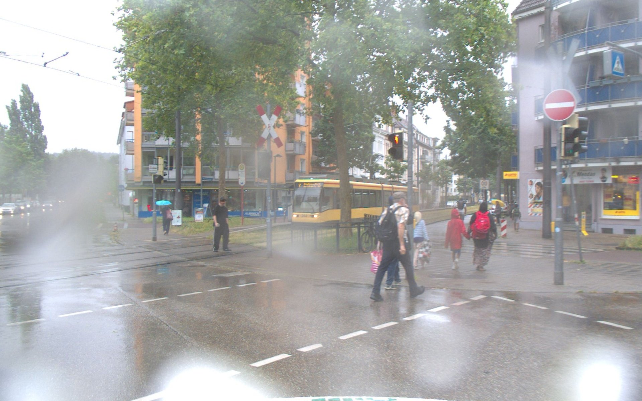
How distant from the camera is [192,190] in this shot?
47.6 meters

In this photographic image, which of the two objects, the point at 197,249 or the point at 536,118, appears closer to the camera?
the point at 536,118

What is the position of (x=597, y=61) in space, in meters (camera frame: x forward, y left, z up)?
(10.21, -5.13, 2.44)

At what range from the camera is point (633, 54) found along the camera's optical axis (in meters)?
9.97

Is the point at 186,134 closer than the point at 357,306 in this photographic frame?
No

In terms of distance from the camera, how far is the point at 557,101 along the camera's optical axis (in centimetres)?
1061

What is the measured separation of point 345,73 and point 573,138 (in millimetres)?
22326

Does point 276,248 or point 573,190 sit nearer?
point 276,248

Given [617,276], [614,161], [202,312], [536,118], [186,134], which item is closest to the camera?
[202,312]

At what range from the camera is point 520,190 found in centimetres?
1090

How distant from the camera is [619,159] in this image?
2658 centimetres

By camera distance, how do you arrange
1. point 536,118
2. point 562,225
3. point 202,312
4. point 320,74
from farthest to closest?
point 562,225 > point 320,74 > point 536,118 > point 202,312

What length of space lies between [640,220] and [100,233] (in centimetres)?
2999

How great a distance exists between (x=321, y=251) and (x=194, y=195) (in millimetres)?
32108

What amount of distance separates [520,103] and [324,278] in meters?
5.28

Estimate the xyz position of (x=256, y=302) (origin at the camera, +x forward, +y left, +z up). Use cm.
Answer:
(874, 113, -163)

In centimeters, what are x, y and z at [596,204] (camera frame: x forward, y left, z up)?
(2834, -1416, -34)

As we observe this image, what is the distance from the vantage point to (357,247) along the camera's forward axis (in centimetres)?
1781

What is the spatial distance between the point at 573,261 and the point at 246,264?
8.52 m

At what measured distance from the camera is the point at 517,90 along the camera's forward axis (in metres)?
10.8

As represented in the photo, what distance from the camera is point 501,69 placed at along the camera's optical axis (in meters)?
10.8

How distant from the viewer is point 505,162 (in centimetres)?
1099

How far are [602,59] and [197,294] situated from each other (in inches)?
339
